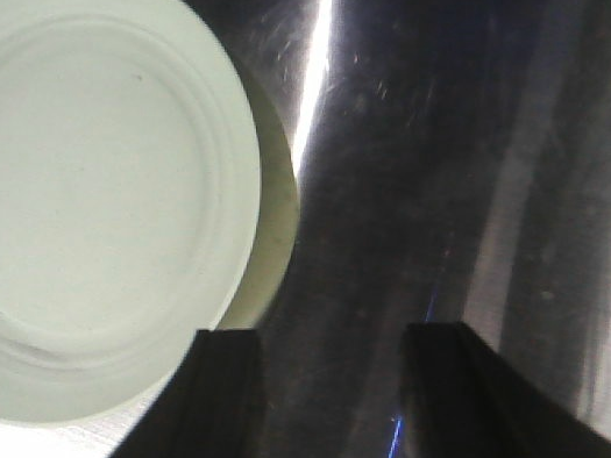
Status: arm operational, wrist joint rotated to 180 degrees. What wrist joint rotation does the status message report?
180 degrees

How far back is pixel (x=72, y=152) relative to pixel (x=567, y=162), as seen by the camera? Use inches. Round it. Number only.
2

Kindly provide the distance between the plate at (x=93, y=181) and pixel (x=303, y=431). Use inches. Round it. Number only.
6

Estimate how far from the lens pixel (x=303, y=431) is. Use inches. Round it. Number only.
11

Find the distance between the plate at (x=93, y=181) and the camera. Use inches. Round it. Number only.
11

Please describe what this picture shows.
A pale, round, plate-like object lies at the left on a dark, glossy surface, with blurred dark gripper fingers at the bottom edge.

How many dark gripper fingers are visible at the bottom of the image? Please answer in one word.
Two

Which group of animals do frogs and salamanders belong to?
Frogs and salamanders are amphibians.

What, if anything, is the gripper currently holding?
Nothing

